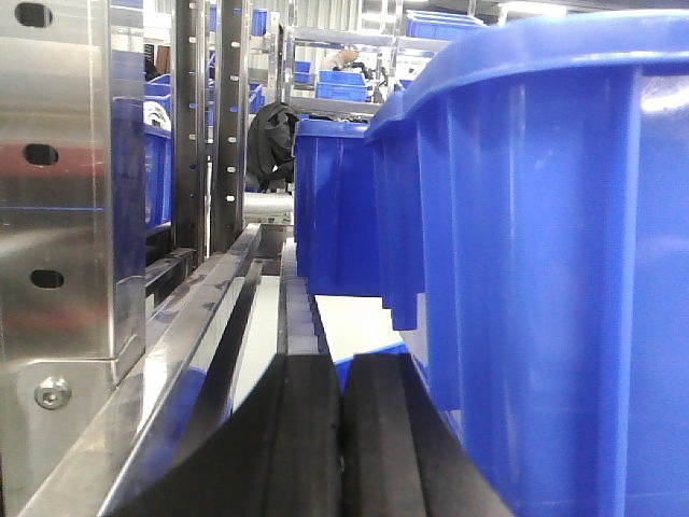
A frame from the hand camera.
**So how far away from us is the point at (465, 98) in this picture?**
About 17.9 cm.

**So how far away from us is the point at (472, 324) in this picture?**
About 19.5 cm.

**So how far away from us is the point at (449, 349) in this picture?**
About 21.9 cm.

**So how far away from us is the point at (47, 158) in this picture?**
About 20.4 cm.

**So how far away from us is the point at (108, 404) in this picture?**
About 21.9 cm.

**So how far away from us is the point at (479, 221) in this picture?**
About 18.1 cm.

